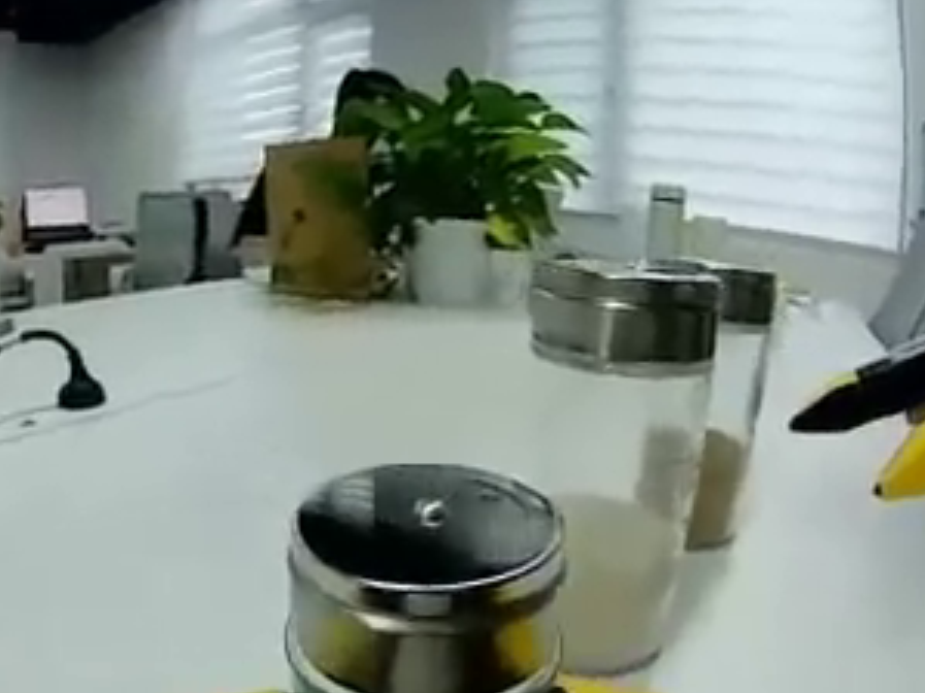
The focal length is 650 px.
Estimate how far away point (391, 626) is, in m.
0.084
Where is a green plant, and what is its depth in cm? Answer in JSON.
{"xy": [474, 150], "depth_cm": 88.6}
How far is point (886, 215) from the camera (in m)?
1.787
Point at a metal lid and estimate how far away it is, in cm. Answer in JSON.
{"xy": [604, 314], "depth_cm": 16.2}
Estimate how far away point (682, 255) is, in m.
1.068
